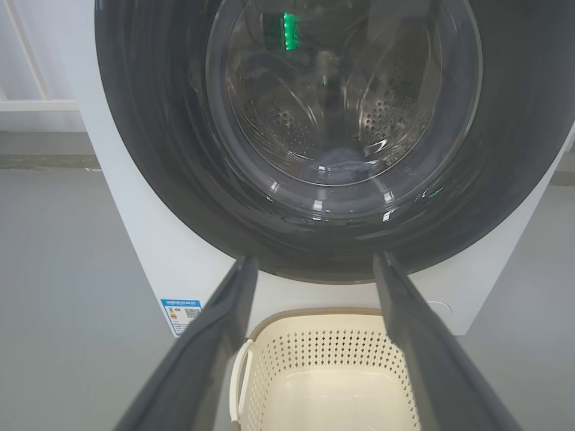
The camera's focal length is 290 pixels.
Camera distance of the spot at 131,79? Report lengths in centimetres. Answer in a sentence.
The depth is 30.3 centimeters.
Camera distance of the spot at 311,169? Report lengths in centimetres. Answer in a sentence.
The depth is 40.8 centimeters.
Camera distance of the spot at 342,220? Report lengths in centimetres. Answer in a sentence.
The depth is 39.4 centimeters.
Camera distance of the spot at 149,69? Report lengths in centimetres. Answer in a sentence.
The depth is 31.5 centimeters.
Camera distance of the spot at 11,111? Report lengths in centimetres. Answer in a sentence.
The depth is 129.2 centimeters.
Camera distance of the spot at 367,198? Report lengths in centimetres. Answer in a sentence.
The depth is 40.1 centimeters.
